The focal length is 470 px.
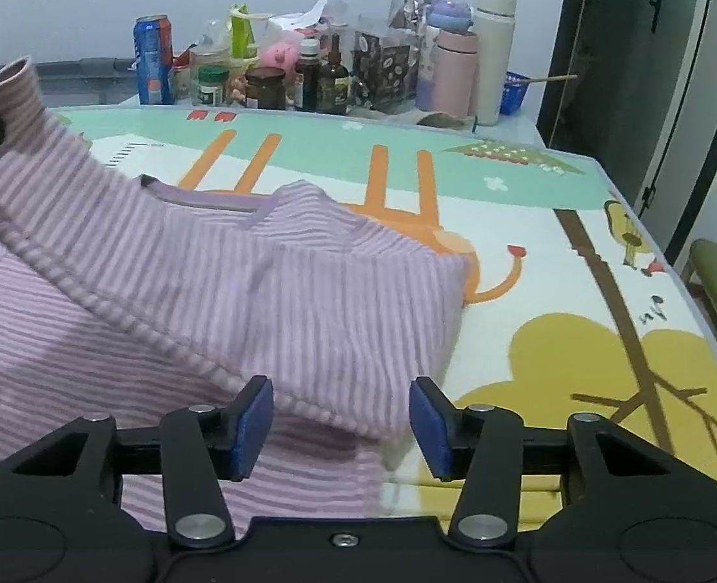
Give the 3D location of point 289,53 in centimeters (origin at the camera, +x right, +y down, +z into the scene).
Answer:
(-11.5, -39.9, 73.5)

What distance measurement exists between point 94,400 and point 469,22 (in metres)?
0.76

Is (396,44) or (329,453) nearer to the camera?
(329,453)

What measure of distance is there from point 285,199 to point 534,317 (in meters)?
0.26

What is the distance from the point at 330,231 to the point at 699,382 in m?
0.36

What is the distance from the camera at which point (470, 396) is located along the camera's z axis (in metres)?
0.32

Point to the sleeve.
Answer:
(193, 276)

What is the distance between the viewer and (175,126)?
2.188 feet

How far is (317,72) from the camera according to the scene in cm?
73.3

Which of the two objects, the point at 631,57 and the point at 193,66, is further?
the point at 631,57

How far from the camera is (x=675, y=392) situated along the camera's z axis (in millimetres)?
335

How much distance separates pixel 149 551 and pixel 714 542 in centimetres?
7.0

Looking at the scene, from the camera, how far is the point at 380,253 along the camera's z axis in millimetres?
406

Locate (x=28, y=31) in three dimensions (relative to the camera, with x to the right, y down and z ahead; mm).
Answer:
(-1293, -1003, 1354)

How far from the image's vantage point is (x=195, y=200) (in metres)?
0.47

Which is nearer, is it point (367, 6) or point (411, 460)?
point (411, 460)

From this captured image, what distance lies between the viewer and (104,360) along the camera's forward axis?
0.30m

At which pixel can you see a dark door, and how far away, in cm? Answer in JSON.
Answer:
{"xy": [658, 44], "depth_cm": 169.3}

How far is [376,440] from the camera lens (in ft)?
0.91
